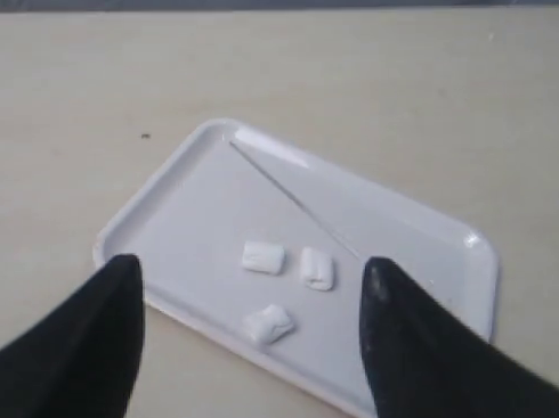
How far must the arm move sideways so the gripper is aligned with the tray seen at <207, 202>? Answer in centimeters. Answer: 3.4 cm left.
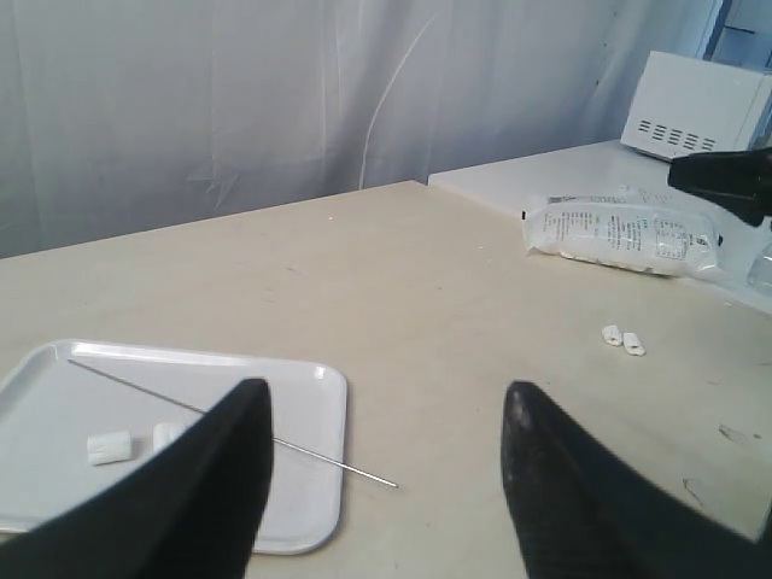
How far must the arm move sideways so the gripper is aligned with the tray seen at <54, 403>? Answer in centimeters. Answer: 24.9 cm left.
